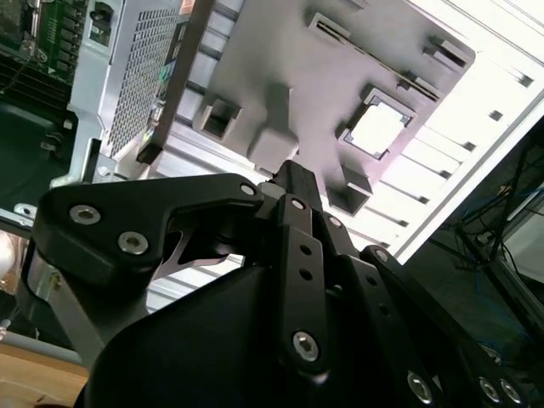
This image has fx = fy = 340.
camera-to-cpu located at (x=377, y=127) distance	34.5 centimeters
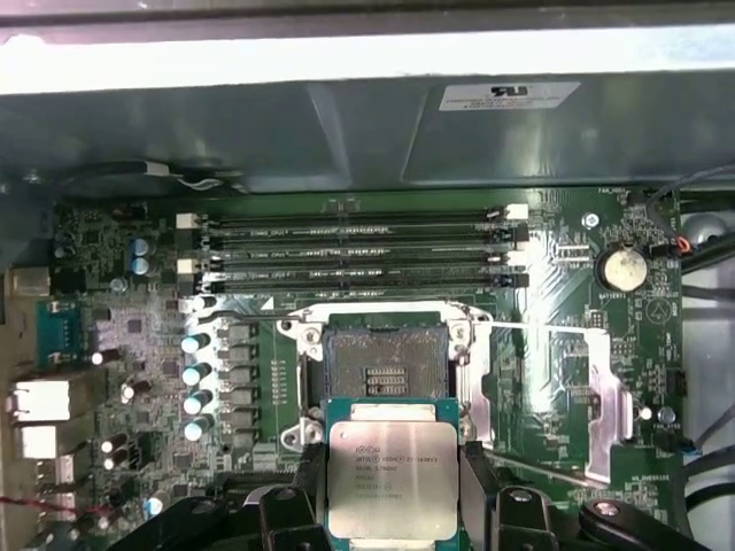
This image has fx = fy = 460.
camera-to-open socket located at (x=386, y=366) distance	21.8 centimeters
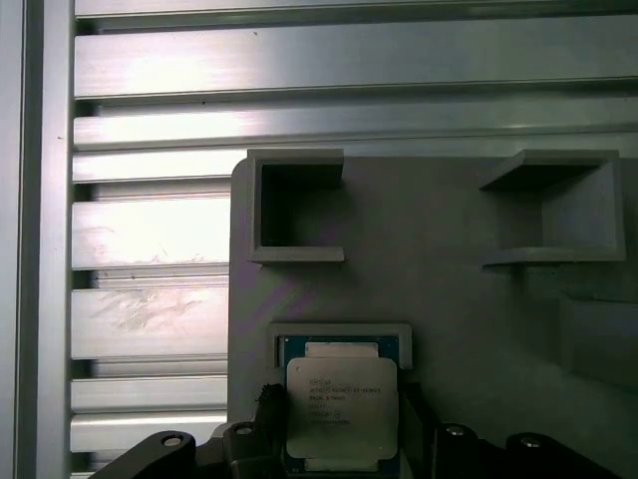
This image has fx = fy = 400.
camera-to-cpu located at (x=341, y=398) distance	15.0 centimeters
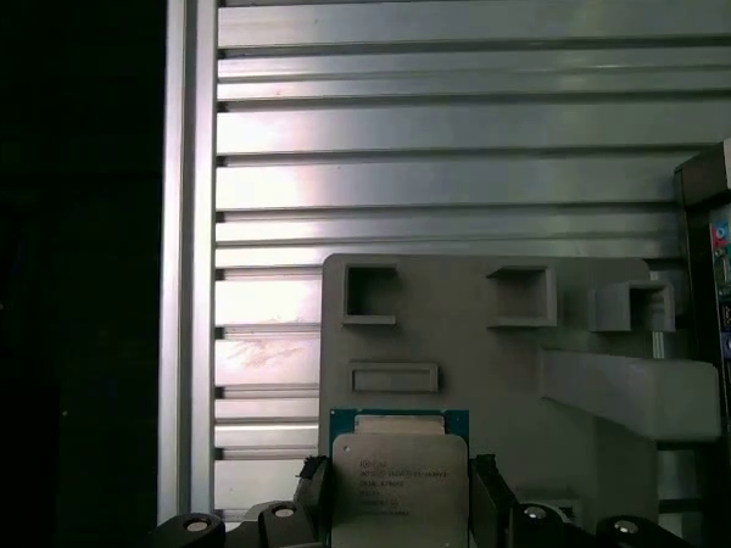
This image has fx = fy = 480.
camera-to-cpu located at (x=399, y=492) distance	14.7 centimeters
